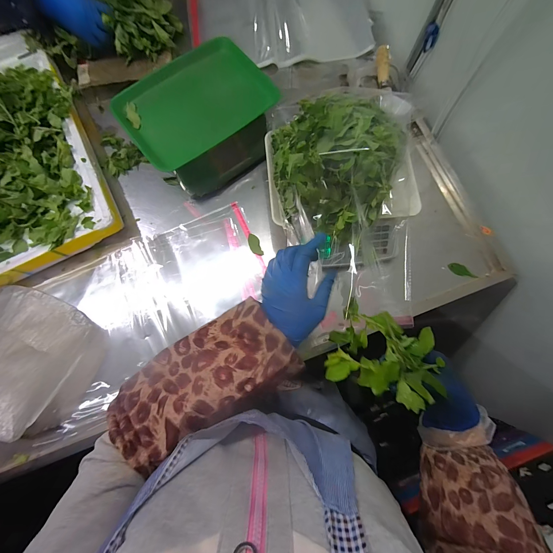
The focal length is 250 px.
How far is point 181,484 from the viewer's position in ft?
0.679

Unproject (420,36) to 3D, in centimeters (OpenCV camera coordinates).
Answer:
(30.6, -50.9, 53.9)

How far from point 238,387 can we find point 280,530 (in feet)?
0.389

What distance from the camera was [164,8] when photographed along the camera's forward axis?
2.100 ft

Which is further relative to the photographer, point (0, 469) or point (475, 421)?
point (0, 469)

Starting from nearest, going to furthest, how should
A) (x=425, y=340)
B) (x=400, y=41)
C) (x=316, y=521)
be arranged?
1. (x=316, y=521)
2. (x=425, y=340)
3. (x=400, y=41)

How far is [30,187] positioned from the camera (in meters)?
0.533

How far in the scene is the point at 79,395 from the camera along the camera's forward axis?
1.666 feet

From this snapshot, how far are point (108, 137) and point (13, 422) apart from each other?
618mm

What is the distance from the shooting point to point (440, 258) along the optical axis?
0.561 meters

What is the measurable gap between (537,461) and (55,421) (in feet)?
3.383

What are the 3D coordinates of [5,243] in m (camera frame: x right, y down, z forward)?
(-0.550, -0.066, 0.516)

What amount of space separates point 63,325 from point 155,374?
0.372m

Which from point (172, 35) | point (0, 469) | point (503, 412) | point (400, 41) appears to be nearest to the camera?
point (0, 469)

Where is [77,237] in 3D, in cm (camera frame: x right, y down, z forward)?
(-39.9, -7.8, 50.9)

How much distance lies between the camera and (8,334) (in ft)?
1.659

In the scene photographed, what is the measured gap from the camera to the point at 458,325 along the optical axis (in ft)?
2.784

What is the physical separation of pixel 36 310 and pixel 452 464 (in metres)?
0.750

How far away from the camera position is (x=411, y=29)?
1.810 ft

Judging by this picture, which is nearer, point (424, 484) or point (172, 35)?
point (424, 484)

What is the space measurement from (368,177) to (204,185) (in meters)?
0.335

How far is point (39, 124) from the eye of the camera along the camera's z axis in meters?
0.542

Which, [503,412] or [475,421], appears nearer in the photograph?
[475,421]
